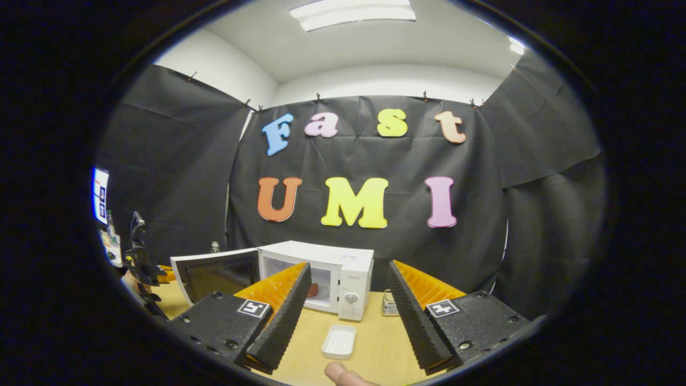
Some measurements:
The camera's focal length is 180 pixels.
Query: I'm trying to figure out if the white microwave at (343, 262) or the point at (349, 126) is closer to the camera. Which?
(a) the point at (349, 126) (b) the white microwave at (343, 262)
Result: b
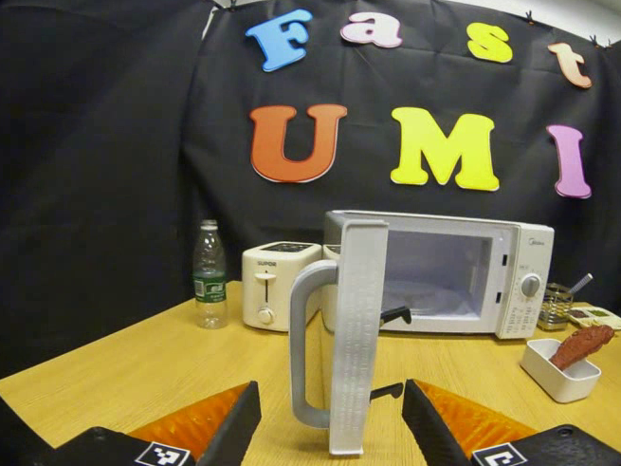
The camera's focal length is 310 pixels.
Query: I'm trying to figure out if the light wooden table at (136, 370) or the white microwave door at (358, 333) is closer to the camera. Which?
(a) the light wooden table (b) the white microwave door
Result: b
